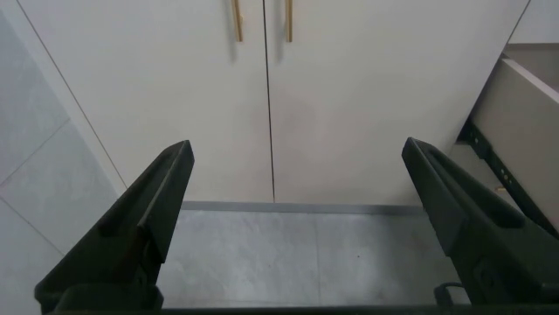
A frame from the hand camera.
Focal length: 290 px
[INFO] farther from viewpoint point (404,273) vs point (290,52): point (404,273)
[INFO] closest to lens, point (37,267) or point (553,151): point (553,151)
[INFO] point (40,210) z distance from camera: 563 millimetres
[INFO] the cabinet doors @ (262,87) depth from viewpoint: 564 millimetres
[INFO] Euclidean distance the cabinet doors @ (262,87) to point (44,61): 419 millimetres
